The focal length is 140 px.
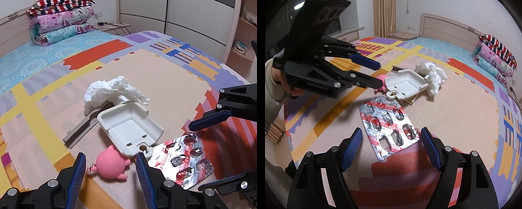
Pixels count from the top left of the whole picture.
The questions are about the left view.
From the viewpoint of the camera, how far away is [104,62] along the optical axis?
0.28 meters

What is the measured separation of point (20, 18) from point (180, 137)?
1819mm

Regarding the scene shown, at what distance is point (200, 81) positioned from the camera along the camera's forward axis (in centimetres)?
27.3

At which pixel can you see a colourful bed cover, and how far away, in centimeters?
(165, 79), 25.8 centimeters

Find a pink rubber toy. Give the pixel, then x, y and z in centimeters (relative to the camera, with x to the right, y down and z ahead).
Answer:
[111,168], at (-1.5, 5.9, 12.0)

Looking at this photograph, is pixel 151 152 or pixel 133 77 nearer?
pixel 151 152

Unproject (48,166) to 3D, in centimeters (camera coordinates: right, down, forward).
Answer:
(-8.9, 6.9, 12.8)

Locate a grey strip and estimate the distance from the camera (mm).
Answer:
(80,130), 159 mm

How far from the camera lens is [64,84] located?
0.23 metres

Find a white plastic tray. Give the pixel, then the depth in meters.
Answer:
(128,128), 0.161 meters

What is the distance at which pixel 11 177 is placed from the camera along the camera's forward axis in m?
0.11

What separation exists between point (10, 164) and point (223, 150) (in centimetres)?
29.0

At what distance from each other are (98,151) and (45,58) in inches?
40.54

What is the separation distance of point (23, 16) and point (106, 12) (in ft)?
4.03

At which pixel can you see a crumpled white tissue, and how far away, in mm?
(112, 91), 168 mm

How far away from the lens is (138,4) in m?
1.69

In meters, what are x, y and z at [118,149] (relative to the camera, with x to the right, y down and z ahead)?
(-0.009, 0.043, 0.131)

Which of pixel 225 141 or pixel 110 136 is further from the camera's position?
pixel 225 141

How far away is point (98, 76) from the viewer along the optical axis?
248mm

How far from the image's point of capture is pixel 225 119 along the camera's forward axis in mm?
148

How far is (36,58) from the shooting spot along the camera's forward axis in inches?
35.72

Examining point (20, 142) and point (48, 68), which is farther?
point (48, 68)
